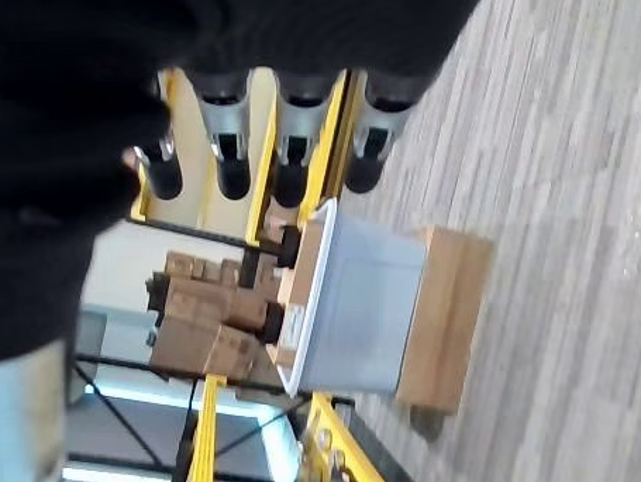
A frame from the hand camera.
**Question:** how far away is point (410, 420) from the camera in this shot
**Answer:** Its depth is about 137.4 centimeters.

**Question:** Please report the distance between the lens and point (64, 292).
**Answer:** Looks like 10.2 centimeters.

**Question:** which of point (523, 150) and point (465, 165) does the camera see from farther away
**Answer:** Point (465, 165), by depth.

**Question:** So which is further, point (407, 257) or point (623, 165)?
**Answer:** Farther: point (407, 257)

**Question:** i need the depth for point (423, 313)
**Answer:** Estimated at 116.5 centimeters.

